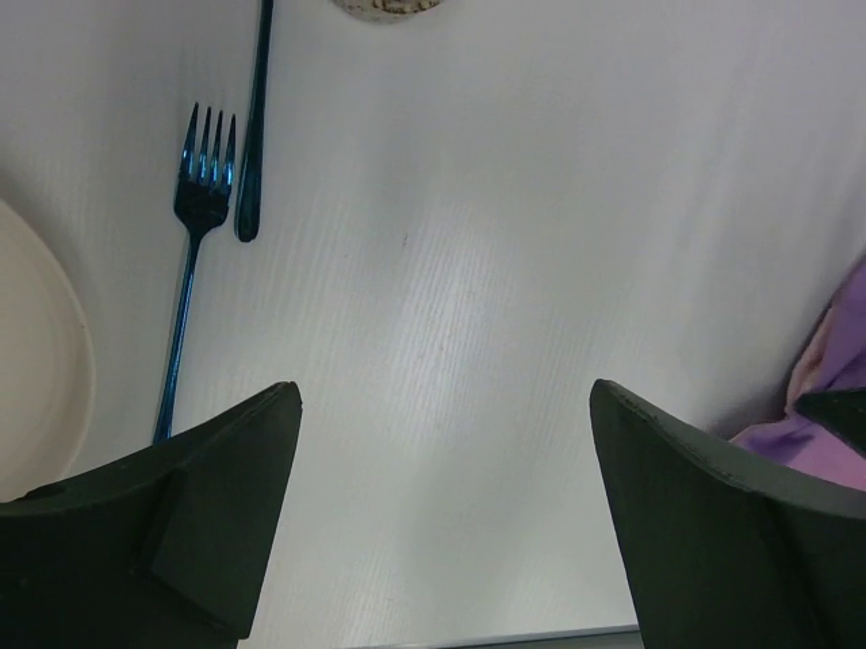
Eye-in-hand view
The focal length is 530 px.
Prompt: please estimate depth for the fork @ (191, 271)
(Unit: inches)
Response: 10.0 inches.

Prompt: Tell me the sideways offset of the fork @ (191, 271) relative to the end effector. (Unit: inches)
Response: Left 4.8 inches.

Prompt: What's the sideways correction so the jaws line up with the plate @ (34, 357) in inches?
Response: Left 7.5 inches.

